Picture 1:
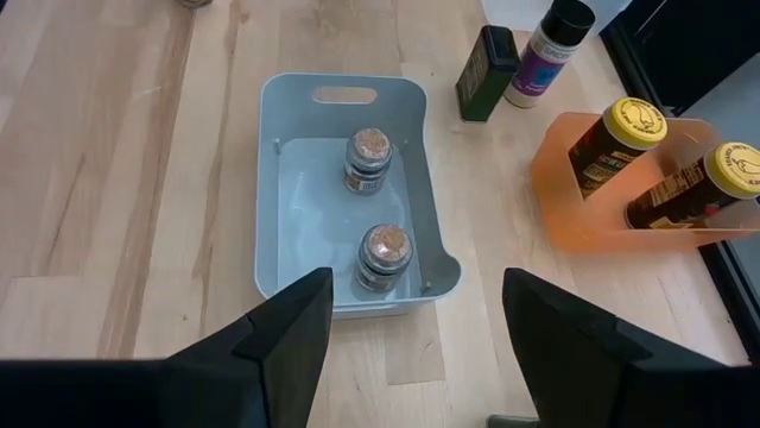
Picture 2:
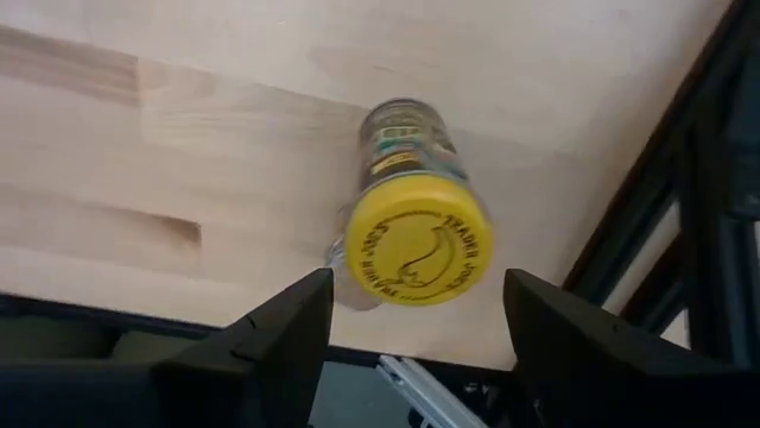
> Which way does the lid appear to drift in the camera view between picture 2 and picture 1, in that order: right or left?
Right
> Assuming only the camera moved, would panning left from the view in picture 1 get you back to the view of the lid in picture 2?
No
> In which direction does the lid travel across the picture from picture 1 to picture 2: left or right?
Left
